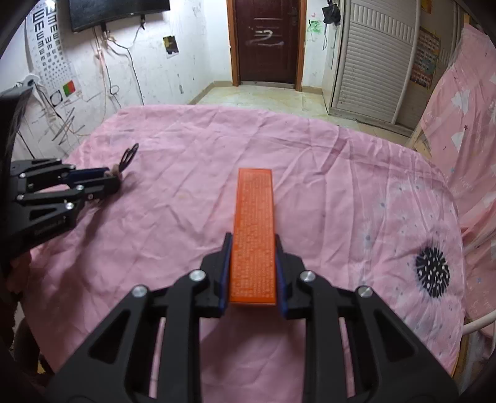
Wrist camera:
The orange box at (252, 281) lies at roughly 89 millimeters from the camera.
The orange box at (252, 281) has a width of 23 millimeters.
